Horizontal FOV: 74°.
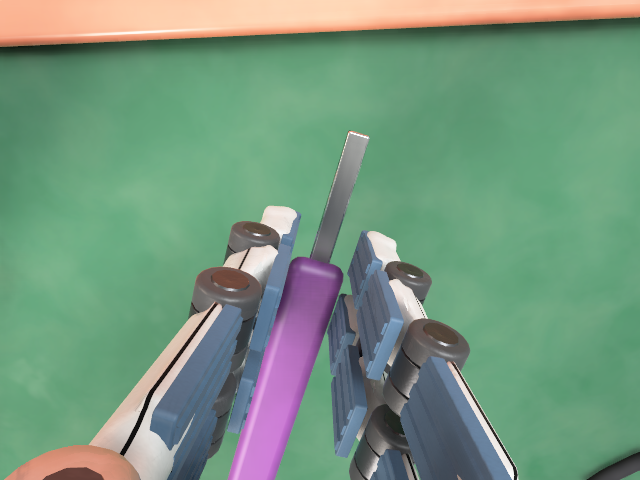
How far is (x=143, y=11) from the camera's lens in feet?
0.652

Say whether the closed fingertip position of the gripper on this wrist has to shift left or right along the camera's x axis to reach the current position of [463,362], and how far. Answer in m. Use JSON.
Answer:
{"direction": "right", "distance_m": 0.034}

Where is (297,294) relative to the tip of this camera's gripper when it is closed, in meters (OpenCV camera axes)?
(-0.006, 0.000, 0.014)

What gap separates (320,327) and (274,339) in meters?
0.019

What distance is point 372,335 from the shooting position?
110mm

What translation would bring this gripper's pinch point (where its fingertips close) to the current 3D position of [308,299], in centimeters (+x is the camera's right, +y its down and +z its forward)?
(-0.2, 0.2, 1.5)

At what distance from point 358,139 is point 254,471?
15.7cm

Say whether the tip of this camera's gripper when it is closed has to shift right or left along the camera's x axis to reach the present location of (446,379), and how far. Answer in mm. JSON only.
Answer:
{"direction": "right", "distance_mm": 28}

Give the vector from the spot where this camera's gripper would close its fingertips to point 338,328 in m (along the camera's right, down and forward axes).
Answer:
(0.009, 0.011, 0.006)

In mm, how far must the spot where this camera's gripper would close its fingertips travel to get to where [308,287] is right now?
14

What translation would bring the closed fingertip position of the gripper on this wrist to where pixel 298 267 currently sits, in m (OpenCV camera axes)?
(-0.006, -0.011, 0.011)

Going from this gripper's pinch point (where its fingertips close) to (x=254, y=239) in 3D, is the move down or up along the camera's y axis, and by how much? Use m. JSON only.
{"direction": "up", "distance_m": 0.021}

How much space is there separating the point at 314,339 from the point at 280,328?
0.014 metres

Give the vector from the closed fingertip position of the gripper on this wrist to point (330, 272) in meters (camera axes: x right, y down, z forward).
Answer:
(0.006, -0.009, 0.012)

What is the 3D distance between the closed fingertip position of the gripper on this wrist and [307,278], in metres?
0.014

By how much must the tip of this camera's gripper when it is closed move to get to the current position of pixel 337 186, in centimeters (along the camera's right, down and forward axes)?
(0.8, -4.0, 0.5)

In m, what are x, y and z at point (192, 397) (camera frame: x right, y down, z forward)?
(-0.019, 0.024, 0.064)

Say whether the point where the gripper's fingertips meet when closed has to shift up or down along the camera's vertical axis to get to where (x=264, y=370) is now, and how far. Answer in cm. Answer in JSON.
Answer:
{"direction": "down", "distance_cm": 3.3}

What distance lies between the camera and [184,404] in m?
0.061

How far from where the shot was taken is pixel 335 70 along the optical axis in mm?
219
